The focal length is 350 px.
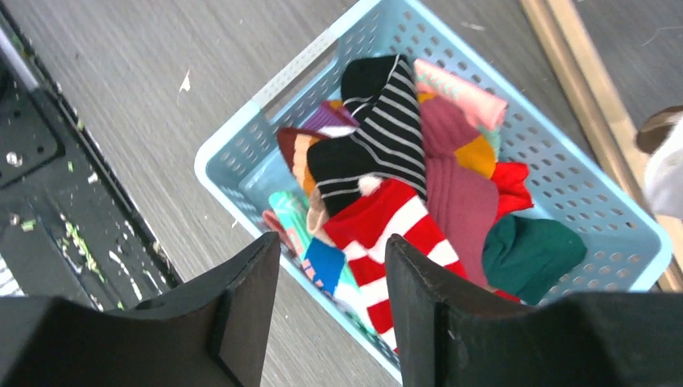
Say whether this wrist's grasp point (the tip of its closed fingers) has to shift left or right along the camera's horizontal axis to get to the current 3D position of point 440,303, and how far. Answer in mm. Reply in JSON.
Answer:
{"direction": "right", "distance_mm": 25}

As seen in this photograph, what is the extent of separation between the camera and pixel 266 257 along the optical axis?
0.121 meters

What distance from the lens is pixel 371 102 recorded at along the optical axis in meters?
0.292

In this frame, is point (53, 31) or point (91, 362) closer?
point (91, 362)

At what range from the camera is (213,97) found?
0.333 m

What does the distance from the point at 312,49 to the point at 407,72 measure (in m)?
0.083

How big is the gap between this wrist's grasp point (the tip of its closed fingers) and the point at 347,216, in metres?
0.075

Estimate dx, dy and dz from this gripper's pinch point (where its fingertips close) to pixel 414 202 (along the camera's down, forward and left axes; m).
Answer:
(-0.015, 0.066, -0.051)

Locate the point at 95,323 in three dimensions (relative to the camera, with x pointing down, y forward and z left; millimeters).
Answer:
(15, 41, 29)

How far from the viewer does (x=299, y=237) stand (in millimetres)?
244

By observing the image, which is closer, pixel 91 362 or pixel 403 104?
pixel 91 362

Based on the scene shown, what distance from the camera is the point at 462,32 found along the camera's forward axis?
354 millimetres

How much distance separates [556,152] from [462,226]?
0.309 feet

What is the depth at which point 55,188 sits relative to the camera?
31.2 centimetres

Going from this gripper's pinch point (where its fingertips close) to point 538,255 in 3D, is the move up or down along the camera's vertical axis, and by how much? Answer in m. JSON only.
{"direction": "down", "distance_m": 0.031}

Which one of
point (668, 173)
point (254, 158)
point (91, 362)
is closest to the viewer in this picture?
point (91, 362)

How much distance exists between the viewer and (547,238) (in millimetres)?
292

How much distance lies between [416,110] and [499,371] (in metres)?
0.245

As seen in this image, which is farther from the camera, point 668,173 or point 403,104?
point 403,104

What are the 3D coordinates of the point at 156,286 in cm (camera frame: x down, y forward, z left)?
(7.9, 30.8, 16.1)

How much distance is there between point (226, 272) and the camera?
9.8cm

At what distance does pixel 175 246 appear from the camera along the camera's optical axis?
314 mm

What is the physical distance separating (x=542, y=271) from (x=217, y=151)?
28.5 centimetres

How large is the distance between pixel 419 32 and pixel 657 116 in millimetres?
167

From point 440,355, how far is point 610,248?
0.296 meters

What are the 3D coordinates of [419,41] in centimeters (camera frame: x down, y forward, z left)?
(-12.9, 28.6, -6.8)

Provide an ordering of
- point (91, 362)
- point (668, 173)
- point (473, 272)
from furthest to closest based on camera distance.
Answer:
point (473, 272)
point (668, 173)
point (91, 362)
